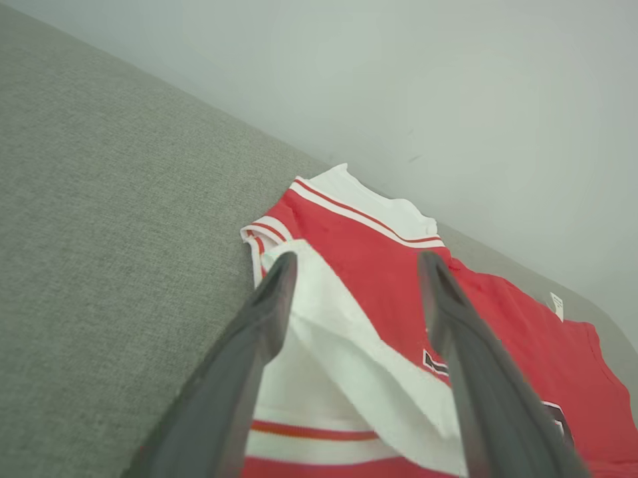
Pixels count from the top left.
Taking depth into account, the spot at pixel [31, 420] and the spot at pixel [381, 142] are 506 mm apart.
Taking depth into account, the spot at pixel [200, 259] and the spot at pixel [31, 285] are 73 mm apart.
Taking depth into account, the spot at pixel [261, 97] and the spot at pixel [509, 152] are 408 mm apart.
The distance from the camera to the spot at pixel [261, 97] comes out to 496 mm.
Depth-wise, of the spot at pixel [31, 285] and the spot at pixel [509, 152], the nearer is the spot at pixel [31, 285].
